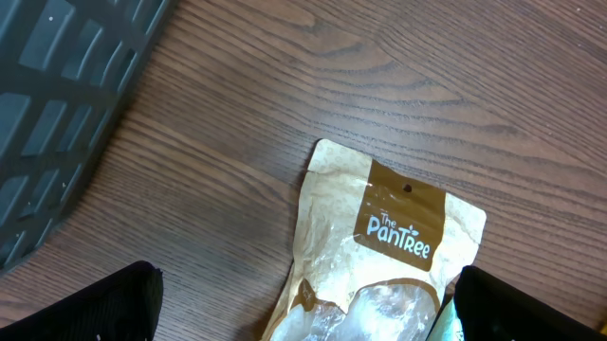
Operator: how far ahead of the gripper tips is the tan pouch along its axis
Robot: About 104 millimetres, forward only.
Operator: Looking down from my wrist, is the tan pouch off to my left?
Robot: No
